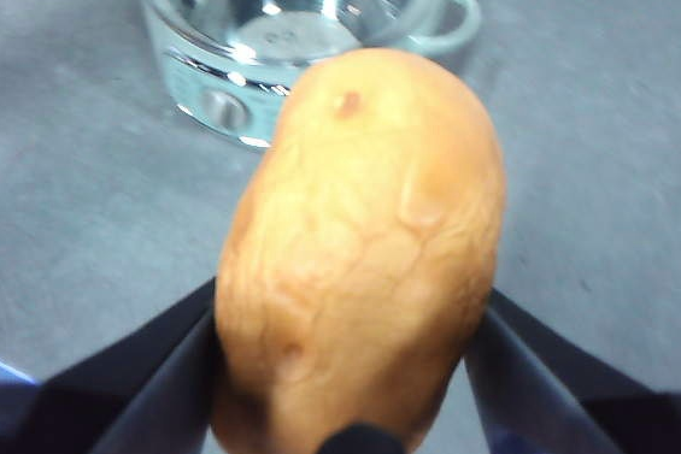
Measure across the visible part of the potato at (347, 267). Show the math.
Physical span ≈ 4.8 cm
Opposite edges: (232, 226), (480, 316)
Span in pixels = √((480 − 232)² + (316 − 226)²) = 264 px
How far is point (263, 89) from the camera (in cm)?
39.3
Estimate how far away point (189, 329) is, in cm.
9.9
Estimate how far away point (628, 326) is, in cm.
44.1
